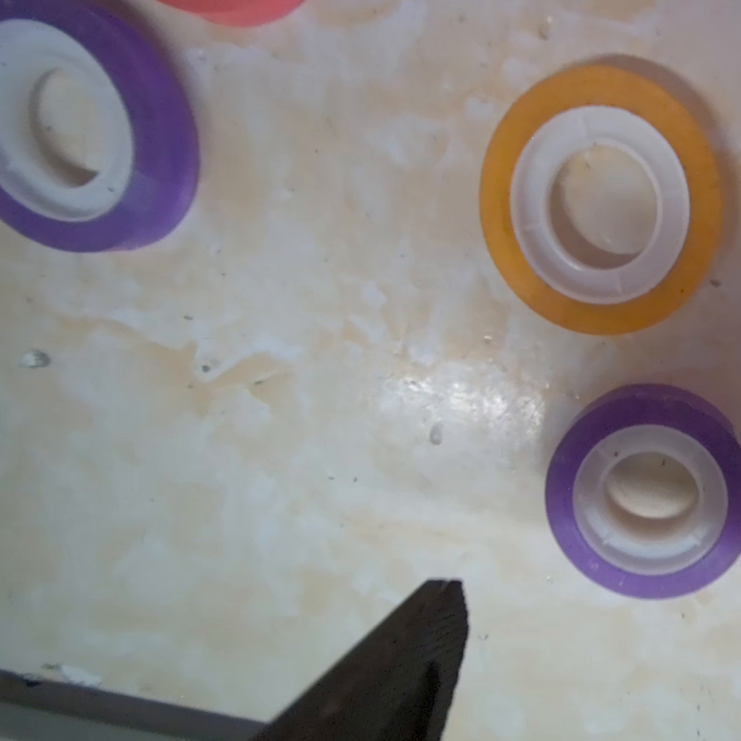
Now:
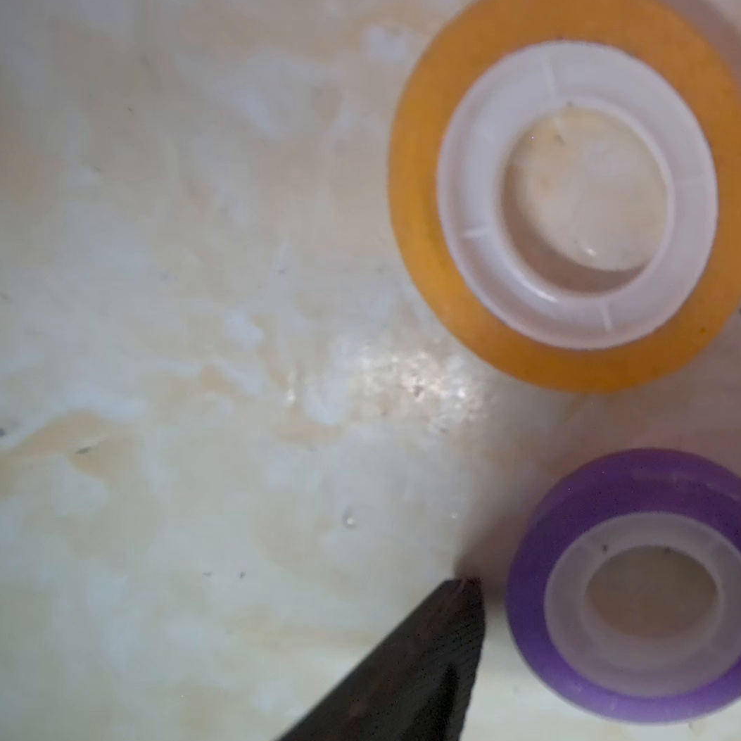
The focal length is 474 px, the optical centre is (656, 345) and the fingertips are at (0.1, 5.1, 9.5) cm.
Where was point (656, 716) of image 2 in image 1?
[654, 592]
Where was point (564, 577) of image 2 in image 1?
[586, 476]
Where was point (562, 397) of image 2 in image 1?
[587, 342]
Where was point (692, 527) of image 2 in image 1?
[679, 437]
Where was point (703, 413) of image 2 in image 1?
[687, 357]
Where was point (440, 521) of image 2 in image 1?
[498, 439]
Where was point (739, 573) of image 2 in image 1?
[714, 476]
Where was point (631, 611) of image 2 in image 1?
[636, 508]
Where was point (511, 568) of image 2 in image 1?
[548, 471]
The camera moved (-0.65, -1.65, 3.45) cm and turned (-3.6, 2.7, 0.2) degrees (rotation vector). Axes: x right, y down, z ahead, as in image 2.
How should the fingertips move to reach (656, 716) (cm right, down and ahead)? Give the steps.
In image 1: (654, 592)
Lens distortion: small
With the camera's turn undone = (654, 592) rotated by (3.6, -2.7, -0.2) degrees = (633, 556)
Disparity in y = 556 - 716 = -160 px
Pixels from centre = 556 - 345 = 211 px
Depth = (focal length * move down - pixels from centre * move ahead) / disparity = (474 * (-1.65) - 211 * 3.45) / (-160) = (-782.1 - 727.95) / (-160) = -1510.05 / (-160) = 9.4 cm
Right of the camera ≈ 0.0 cm
Down from the camera ≈ 6.9 cm
Offset = (right, down, depth) - fingertips = (0.0, 6.9, 9.4) - (0.1, 5.1, 9.5) = (-0.1, 1.8, -0.1) cm
If I closed now, would that point be between the fingertips? maybe
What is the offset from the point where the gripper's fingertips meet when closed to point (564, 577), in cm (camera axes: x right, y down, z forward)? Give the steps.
In image 1: (586, 476)
Lens distortion: small
With the camera's turn undone = (586, 476) rotated by (3.6, -2.7, -0.2) degrees = (565, 446)
Disparity in y = 446 - 577 = -131 px
Pixels from centre = 446 - 345 = 101 px
Depth = (focal length * move down - pixels from centre * move ahead) / disparity = (474 * (-1.65) - 101 * 3.45) / (-131) = (-782.1 - 348.45) / (-131) = -1130.55 / (-131) = 8.6 cm
Right of the camera ≈ -1.7 cm
Down from the camera ≈ 4.0 cm
Offset = (right, down, depth) - fingertips = (-1.7, 4.0, 8.6) - (0.1, 5.1, 9.5) = (-1.8, -1.1, -0.9) cm
If I closed now, would that point be between the fingertips? maybe
